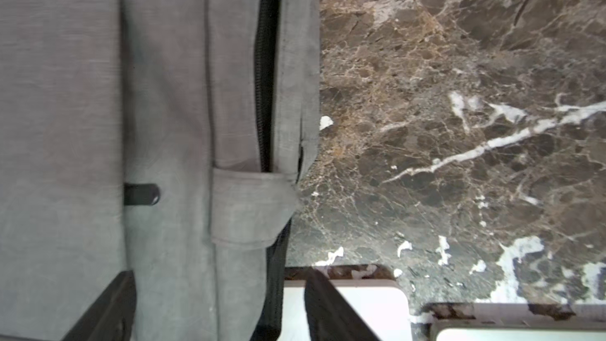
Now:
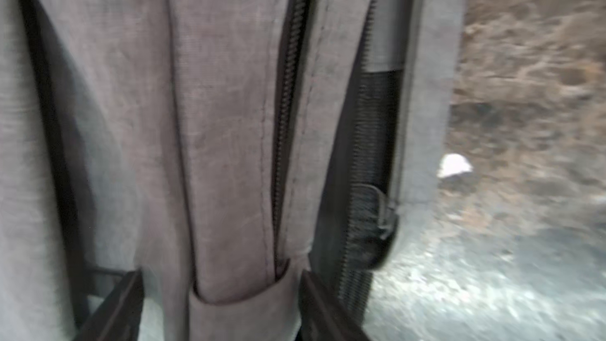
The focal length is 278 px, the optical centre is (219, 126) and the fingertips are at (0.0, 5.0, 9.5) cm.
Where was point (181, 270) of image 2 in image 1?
[207, 154]
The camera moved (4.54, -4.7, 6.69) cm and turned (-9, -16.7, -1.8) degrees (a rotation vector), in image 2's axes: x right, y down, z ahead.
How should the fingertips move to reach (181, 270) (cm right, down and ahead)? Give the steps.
Match in image 1: (207, 154)
Lens distortion: small
Without the rotation = (207, 154) rotated by (9, 16.7, 1.8) degrees = (289, 111)
Parallax in y = 111 − 270 = -159 px
Pixels from centre = 111 − 126 = -15 px
Depth = (focal length × move down − pixels from centre × move ahead) ÷ parallax = (278 × (-4.7) − (-15) × 6.69) ÷ (-159) = (-1306.6 − (-100.35)) ÷ (-159) = -1206.25 ÷ (-159) = 7.6 cm
Right of the camera ≈ -1.0 cm
Down from the camera ≈ 3.7 cm
From the fingertips = (right, down, depth) − fingertips = (-1.0, 3.7, 7.6) − (0.0, 5.0, 9.5) = (-1.0, -1.3, -1.9) cm
If I closed now, would that point be between the fingertips? no
